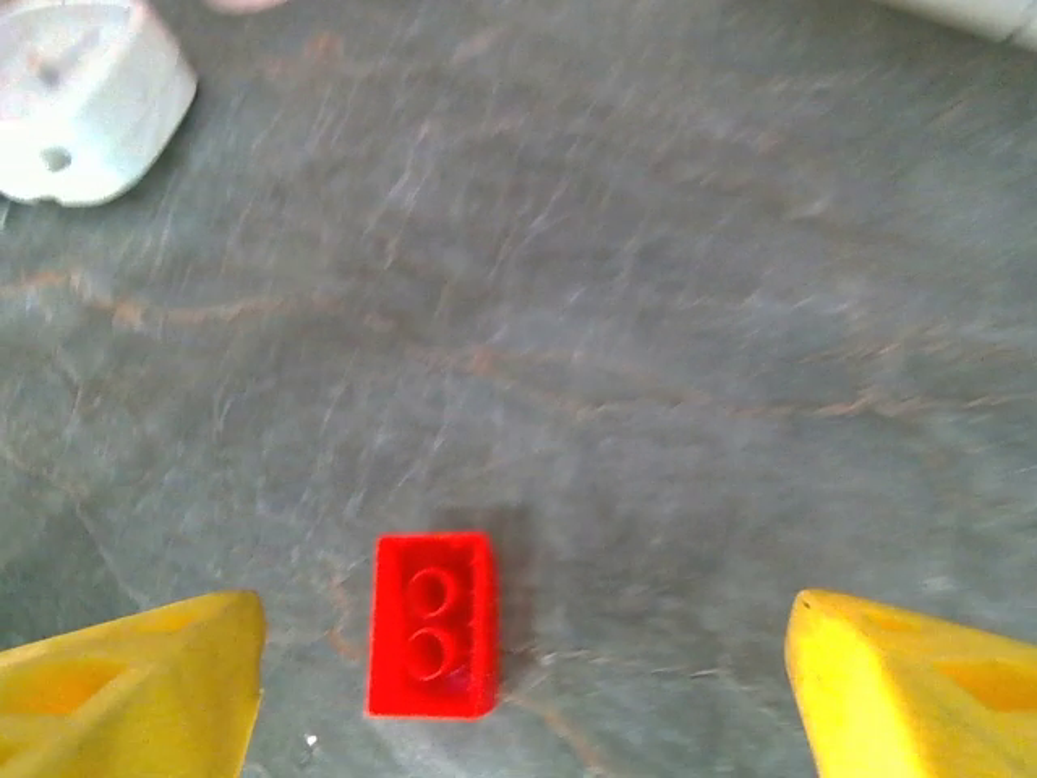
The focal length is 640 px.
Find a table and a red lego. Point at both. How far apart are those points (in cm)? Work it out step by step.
Table: pixel (647, 324), depth ≈ 21.1 cm
Red lego: pixel (431, 626), depth ≈ 17.6 cm
Offset in the image plane ≈ 11.0 cm
Depth offset = 21.1 - 17.6 = 3.5 cm
Straight-line distance = √(offset in the image plane² + depth offset²) = √(11.0² + 3.5²) = 11.5 cm
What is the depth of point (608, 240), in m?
0.22
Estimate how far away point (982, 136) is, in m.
0.20
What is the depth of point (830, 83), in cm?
22.4
